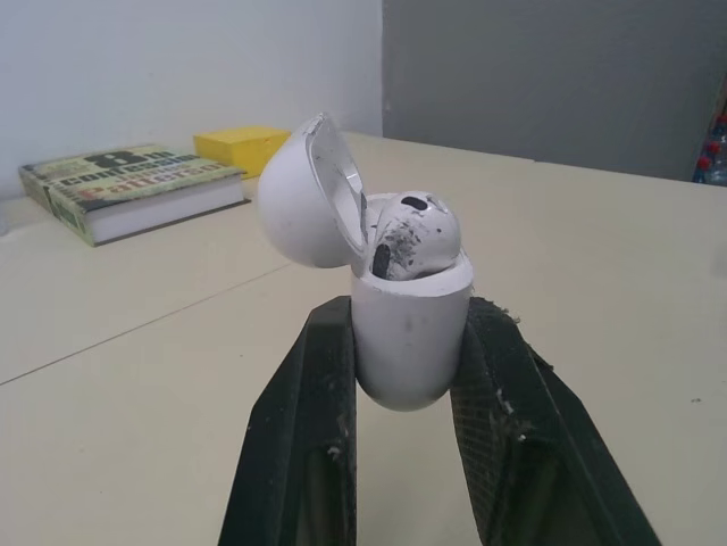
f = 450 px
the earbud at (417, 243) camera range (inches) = 3
